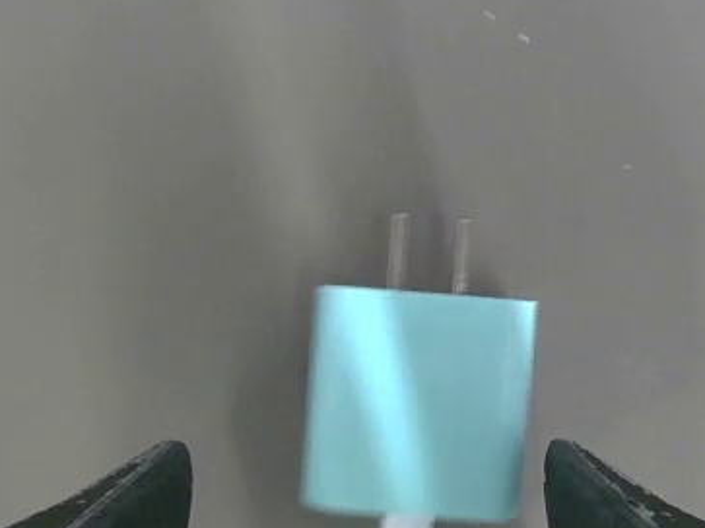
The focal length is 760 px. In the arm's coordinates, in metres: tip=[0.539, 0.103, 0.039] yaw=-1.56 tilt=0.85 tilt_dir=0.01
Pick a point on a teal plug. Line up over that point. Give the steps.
Teal plug: at (418, 396)
Where the gripper would land: (367, 457)
Error right in the picture: about 0.009 m
Error up in the picture: about 0.013 m
Picture right, in the arm's axes = (cos(yaw), sin(yaw)) = (cos(-1.56), sin(-1.56)) = (0.011, -1.000)
Picture up, in the arm's axes = (-sin(yaw), cos(yaw)) = (1.000, 0.011)
Move = error right * picture right + error up * picture up = 0.009 * (0.011, -1.000) + 0.013 * (1.000, 0.011) = (0.013, -0.009) m
Target = tip + move = (0.539, 0.103) + (0.013, -0.009) = (0.552, 0.094) m
Distance to move = sqrt(0.013^2 + (-0.009)^2) = 0.016 m
Lined up to begin with (within 0.02 m)? 0.016 < 0.02, so yes
